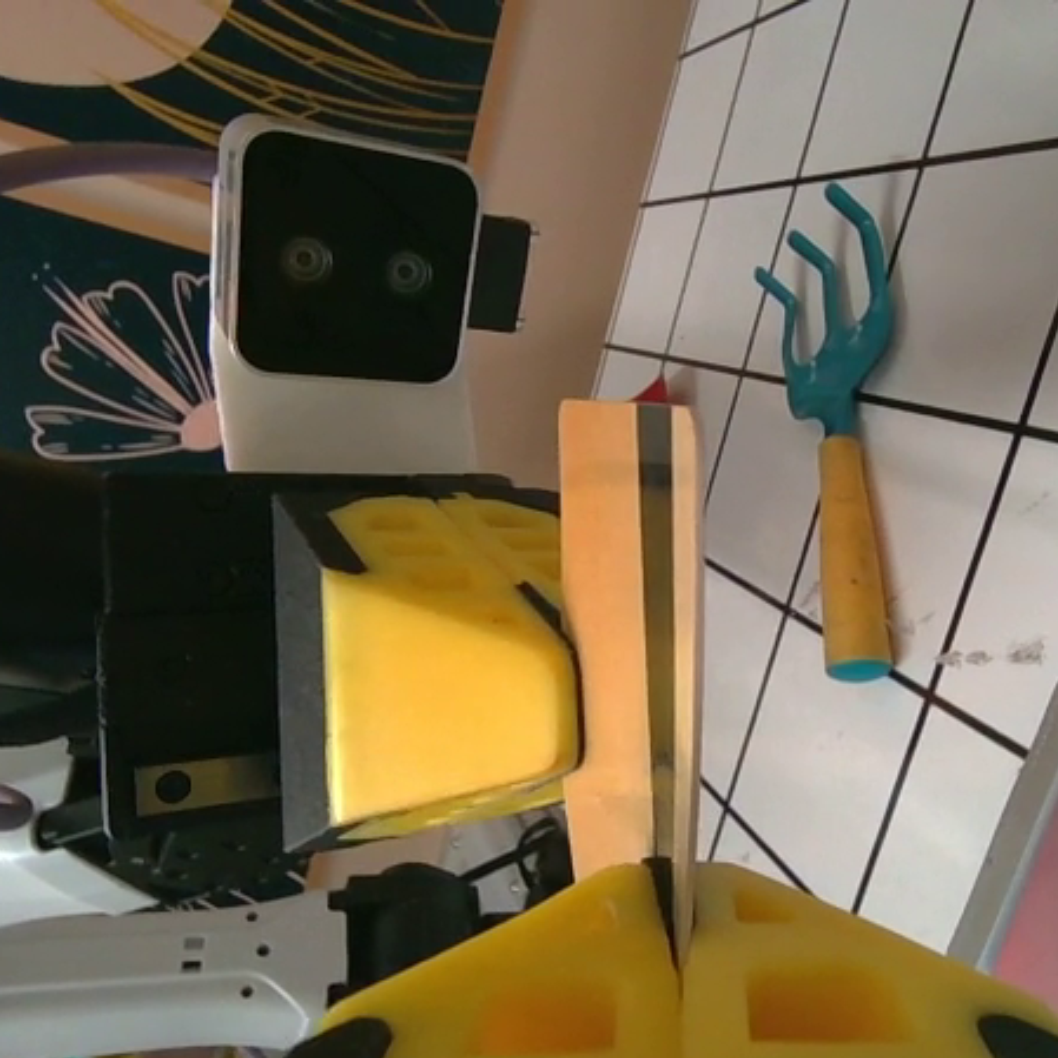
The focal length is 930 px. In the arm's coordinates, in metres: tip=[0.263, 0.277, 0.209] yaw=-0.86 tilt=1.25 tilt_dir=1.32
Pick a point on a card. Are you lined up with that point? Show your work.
Card: at (627, 637)
Going straight down, the gripper lands: right of the picture
Error right in the picture ~ 0.002 m
Error up in the picture ~ 0.029 m
Picture right, in the arm's axes = (cos(yaw), sin(yaw)) = (cos(-0.86), sin(-0.86)) = (0.652, -0.758)
Picture up, in the arm's axes = (-sin(yaw), cos(yaw)) = (0.758, 0.652)
Move = error right * picture right + error up * picture up = 0.002 * (0.652, -0.758) + 0.029 * (0.758, 0.652) = (0.023, 0.017) m
Target = tip + move = (0.263, 0.277) + (0.023, 0.017) = (0.286, 0.294) m
Distance to move = sqrt(0.023**2 + 0.017**2) = 0.029 m
Lined up (within 0.02 m)? 0.029 >= 0.02, so no
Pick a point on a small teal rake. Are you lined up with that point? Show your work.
Small teal rake: at (835, 448)
Going straight down, the gripper lands: right of the picture
Error right in the picture ~ -0.165 m
Error up in the picture ~ 0.200 m
Picture right, in the arm's axes = (cos(yaw), sin(yaw)) = (cos(-0.86), sin(-0.86)) = (0.652, -0.758)
Picture up, in the arm's axes = (-sin(yaw), cos(yaw)) = (0.758, 0.652)
Move = error right * picture right + error up * picture up = -0.165 * (0.652, -0.758) + 0.200 * (0.758, 0.652) = (0.044, 0.255) m
Target = tip + move = (0.263, 0.277) + (0.044, 0.255) = (0.307, 0.532) m
Distance to move = sqrt(0.044**2 + 0.255**2) = 0.259 m
Lined up (within 0.02 m)? 0.259 >= 0.02, so no
